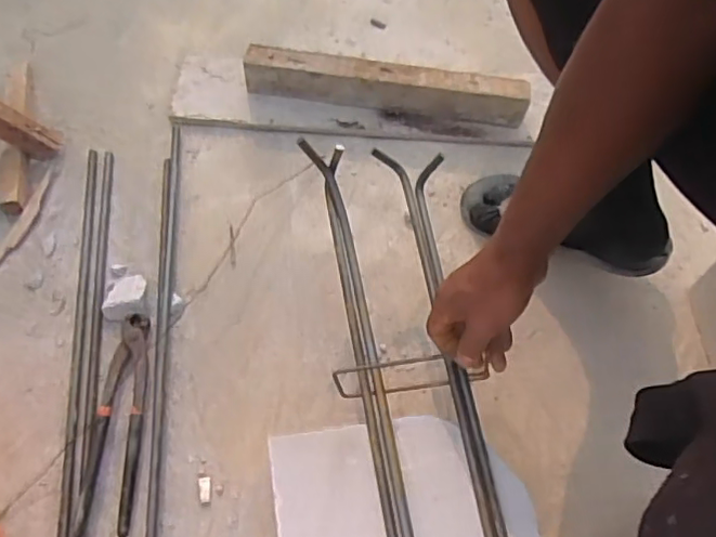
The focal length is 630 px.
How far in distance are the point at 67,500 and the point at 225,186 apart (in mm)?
415

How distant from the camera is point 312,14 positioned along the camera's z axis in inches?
40.91

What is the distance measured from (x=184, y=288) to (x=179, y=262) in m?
0.041

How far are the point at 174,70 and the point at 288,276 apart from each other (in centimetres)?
39.8

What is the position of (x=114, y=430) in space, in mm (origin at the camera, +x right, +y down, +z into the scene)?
(-253, 169, 678)

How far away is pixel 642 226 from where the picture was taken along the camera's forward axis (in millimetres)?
702

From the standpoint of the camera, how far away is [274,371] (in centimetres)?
74.0

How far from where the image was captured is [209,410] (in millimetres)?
701

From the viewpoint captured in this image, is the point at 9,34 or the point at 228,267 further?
the point at 9,34

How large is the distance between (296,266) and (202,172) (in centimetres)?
19.5

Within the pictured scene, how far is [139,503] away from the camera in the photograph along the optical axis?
0.644 m

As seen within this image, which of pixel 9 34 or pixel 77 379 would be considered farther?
pixel 9 34

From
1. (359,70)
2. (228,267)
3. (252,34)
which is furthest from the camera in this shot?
(252,34)

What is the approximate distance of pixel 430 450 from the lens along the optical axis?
0.585 metres

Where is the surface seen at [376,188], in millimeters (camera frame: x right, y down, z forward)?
(26, -108, 853)

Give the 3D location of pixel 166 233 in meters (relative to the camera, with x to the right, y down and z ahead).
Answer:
(-0.242, -0.045, 0.816)

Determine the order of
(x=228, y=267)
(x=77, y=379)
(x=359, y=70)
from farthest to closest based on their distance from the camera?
(x=359, y=70)
(x=228, y=267)
(x=77, y=379)

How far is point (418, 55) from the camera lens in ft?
3.381

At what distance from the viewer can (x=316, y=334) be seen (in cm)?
77.3

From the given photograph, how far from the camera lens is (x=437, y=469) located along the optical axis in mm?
577

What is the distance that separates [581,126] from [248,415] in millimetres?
476

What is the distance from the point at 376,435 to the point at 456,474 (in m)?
0.081

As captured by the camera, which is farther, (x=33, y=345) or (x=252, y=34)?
(x=252, y=34)
